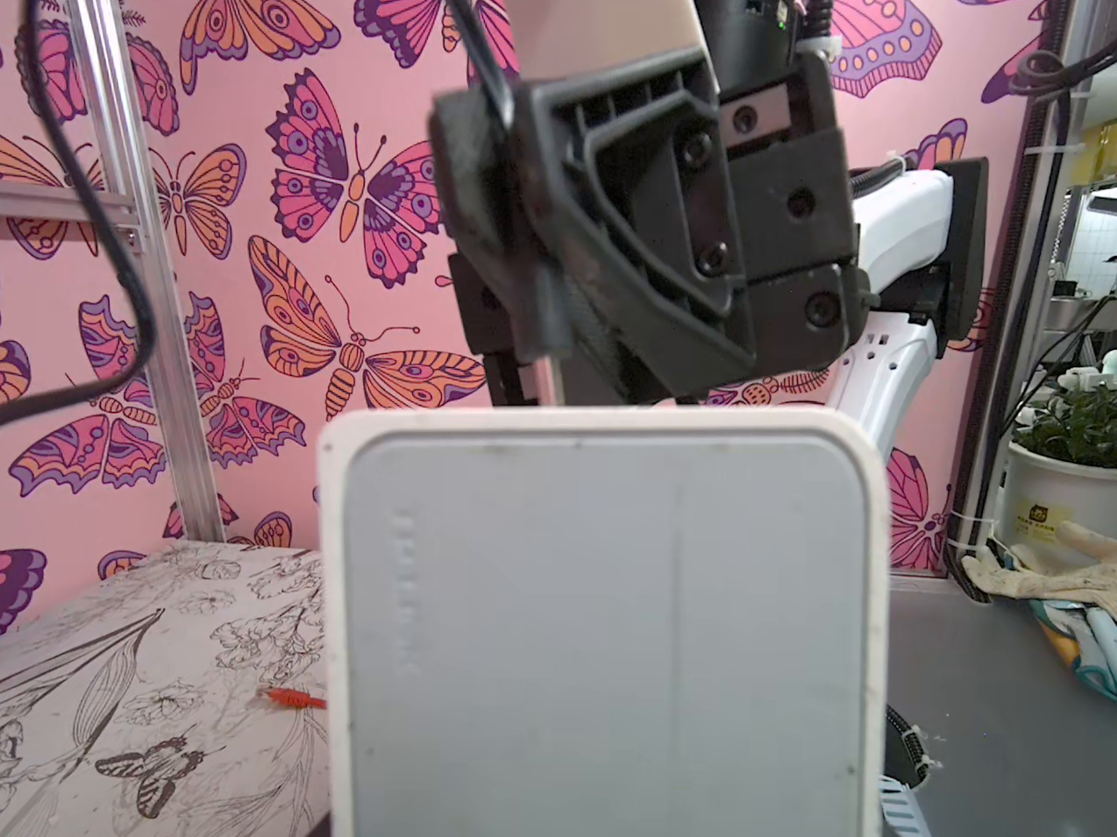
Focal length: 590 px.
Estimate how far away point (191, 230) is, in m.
0.740
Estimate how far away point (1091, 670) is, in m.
0.523
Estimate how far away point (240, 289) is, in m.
0.755
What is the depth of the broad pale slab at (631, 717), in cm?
7.7
